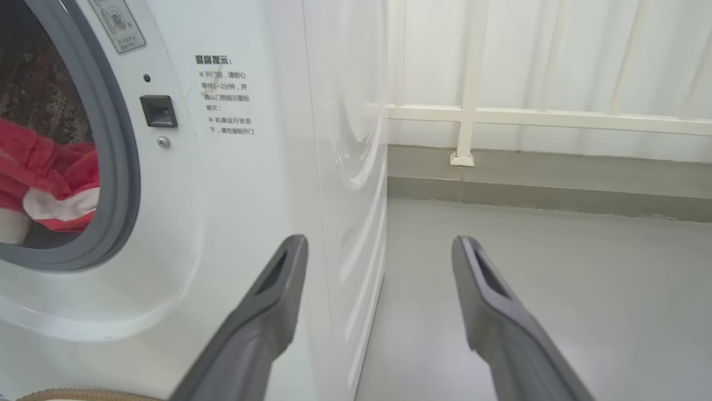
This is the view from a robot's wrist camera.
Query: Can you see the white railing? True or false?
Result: True.
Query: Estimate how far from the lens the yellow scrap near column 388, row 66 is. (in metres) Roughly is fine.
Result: I don't see the yellow scrap anywhere in the frame.
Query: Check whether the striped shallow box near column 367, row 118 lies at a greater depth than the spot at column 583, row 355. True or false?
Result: I'd need a view that shows the striped shallow box, and this one doesn't.
